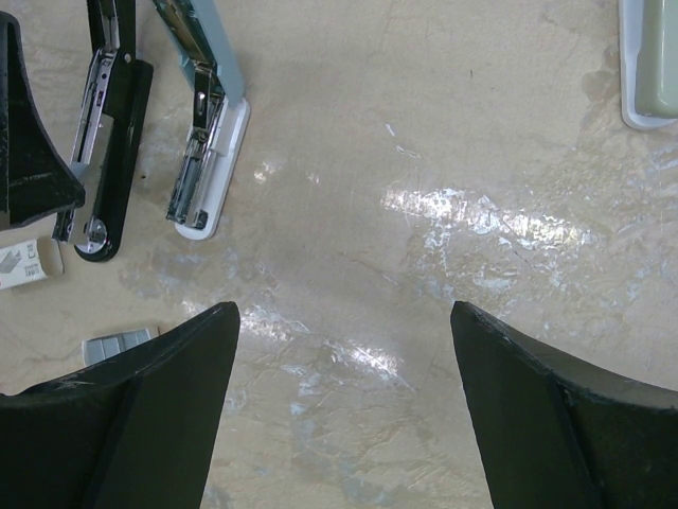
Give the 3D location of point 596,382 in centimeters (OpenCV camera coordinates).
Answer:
(4.6, 2.2, 7.6)

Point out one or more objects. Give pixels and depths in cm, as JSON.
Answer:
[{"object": "white stapler", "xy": [217, 148], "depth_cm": 27.3}]

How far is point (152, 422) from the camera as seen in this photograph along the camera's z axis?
84mm

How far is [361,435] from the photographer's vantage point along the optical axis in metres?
0.283

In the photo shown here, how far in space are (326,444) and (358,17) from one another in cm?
29.2

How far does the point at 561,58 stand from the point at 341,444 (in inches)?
11.36

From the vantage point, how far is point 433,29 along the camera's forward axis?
270 mm

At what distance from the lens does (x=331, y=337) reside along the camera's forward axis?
285 mm

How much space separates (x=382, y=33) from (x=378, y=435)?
0.269 metres

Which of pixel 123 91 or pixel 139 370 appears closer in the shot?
pixel 139 370

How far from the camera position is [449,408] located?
272 mm

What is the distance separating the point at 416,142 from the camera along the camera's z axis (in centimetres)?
27.3

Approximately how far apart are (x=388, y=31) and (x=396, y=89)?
0.131 ft

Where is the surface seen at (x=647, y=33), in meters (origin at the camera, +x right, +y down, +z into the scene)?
(0.161, -0.122, 0.221)

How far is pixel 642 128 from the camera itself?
0.807 ft

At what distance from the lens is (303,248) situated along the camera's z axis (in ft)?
0.943

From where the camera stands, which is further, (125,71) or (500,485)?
(125,71)

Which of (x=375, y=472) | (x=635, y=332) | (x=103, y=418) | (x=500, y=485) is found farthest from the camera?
(x=375, y=472)
